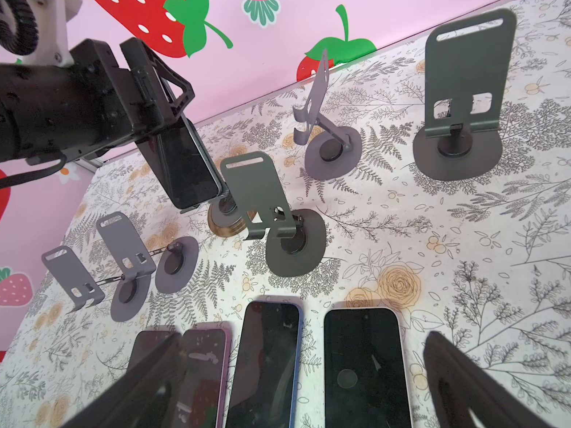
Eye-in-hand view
In this image, the depth of the spot at column 320, row 56 is roughly 42.6 centimeters.
The spot at column 208, row 243 is at a depth of 37.9 centimeters.
Taking depth into account, the spot at column 554, row 280 and the spot at column 292, row 302 are 22.9 centimeters apart.
Taking depth into account, the spot at column 269, row 284 and the spot at column 544, row 219 are 27.3 centimeters apart.
